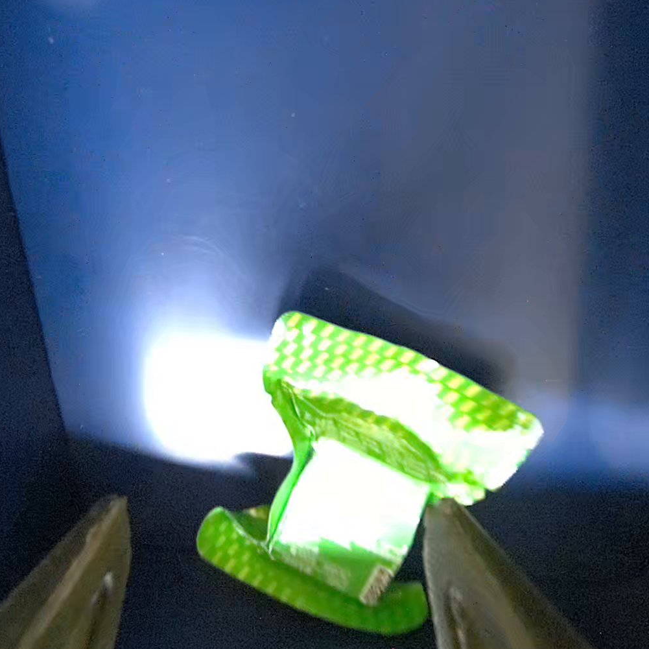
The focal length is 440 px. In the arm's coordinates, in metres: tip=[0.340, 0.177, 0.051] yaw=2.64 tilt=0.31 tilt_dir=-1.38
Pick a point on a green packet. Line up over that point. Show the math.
Green packet: at (405, 436)
Going straight down, the gripper lands at: (287, 437)
Gap right in the image ≈ 0.033 m
Gap up in the image ≈ 0.003 m
Image right, in the arm's axes = (cos(yaw), sin(yaw)) = (cos(2.64), sin(2.64)) = (-0.877, 0.481)
Image up, in the arm's axes = (-sin(yaw), cos(yaw)) = (-0.481, -0.877)
Move = gap right * image right + gap up * image up = 0.033 * (-0.877, 0.481) + 0.003 * (-0.481, -0.877) = (-0.030, 0.013) m
Goal = tip + move = (0.340, 0.177) + (-0.030, 0.013) = (0.310, 0.190) m
Distance to move = sqrt((-0.030)^2 + 0.013^2) = 0.033 m
Lined up before moving (within 0.02 m)? 0.033 >= 0.02, so no
